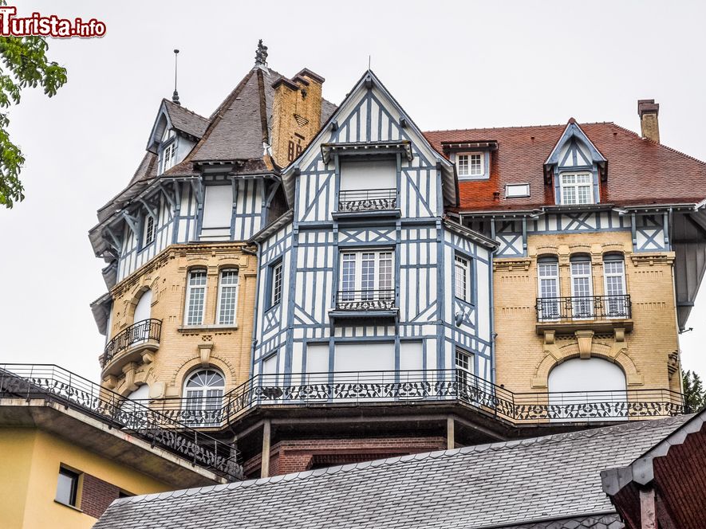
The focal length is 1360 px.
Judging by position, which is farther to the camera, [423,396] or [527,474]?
[423,396]

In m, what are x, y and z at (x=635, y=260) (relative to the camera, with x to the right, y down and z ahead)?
(8.23, -0.10, 39.73)

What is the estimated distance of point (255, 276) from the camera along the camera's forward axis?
4104 cm

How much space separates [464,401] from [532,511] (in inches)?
760

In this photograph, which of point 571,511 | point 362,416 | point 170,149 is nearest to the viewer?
point 571,511

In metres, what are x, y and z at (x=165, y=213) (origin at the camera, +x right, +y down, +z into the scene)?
(-5.90, -1.59, 42.76)

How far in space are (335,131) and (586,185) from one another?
25.6ft

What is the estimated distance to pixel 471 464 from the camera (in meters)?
19.4

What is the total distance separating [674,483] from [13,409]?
685 inches

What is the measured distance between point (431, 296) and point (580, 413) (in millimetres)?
5235

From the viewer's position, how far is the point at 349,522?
1856 centimetres

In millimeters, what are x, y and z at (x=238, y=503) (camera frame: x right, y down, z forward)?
(-1737, 3613, 20548)

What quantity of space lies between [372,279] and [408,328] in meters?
1.96

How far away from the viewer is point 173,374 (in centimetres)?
3977

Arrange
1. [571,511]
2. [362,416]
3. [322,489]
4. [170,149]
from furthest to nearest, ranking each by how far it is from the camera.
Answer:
[170,149], [362,416], [322,489], [571,511]

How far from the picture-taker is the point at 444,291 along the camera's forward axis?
38461mm

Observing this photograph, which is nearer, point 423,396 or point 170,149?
point 423,396

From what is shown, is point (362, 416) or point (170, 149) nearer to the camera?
point (362, 416)

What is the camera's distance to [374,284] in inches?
1532

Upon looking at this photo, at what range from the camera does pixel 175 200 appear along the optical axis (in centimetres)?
4227

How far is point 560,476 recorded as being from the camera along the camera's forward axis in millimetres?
18134

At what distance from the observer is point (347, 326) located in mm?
38250

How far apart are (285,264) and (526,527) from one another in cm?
2362
